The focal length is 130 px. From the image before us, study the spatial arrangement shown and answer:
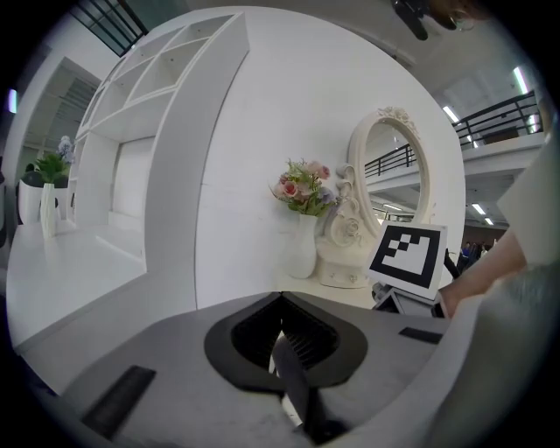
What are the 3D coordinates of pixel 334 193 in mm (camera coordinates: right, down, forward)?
(216, -125, 496)

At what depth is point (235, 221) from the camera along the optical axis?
0.497 metres

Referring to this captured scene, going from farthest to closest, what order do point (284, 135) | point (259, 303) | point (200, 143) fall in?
point (284, 135), point (200, 143), point (259, 303)

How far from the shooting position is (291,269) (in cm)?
40.5

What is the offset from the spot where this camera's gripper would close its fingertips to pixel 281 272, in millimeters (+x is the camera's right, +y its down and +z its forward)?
(-5, 107, 320)

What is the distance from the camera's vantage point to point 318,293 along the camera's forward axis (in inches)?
13.12

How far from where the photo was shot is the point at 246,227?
500 mm

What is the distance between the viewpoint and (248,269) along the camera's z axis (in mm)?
513

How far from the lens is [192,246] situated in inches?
19.18

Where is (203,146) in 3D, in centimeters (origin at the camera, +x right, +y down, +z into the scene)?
(-29.8, -30.6, 42.6)

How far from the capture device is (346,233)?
0.465 meters

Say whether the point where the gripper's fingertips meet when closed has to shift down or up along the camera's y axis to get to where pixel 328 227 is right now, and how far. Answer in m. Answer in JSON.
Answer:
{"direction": "up", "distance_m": 0.043}

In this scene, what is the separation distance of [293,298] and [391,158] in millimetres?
788

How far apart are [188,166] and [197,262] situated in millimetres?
386

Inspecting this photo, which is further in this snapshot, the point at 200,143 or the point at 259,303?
the point at 200,143

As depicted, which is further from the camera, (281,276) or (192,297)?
(192,297)

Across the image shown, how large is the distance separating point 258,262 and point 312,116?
649 millimetres

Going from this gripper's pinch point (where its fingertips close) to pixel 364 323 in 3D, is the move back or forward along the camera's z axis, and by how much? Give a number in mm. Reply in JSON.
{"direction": "back", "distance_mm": 58}

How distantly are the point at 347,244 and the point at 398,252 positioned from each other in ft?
1.396

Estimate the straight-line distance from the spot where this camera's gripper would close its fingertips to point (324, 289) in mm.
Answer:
309

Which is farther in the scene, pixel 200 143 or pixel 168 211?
pixel 200 143

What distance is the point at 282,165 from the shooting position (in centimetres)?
47.9

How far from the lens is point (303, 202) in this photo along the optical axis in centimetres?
36.2

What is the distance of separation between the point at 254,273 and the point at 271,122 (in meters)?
0.626

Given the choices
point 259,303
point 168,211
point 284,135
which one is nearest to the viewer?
point 259,303

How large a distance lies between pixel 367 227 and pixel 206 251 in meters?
0.662

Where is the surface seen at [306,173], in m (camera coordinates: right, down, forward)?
(0.068, -0.132, 0.321)
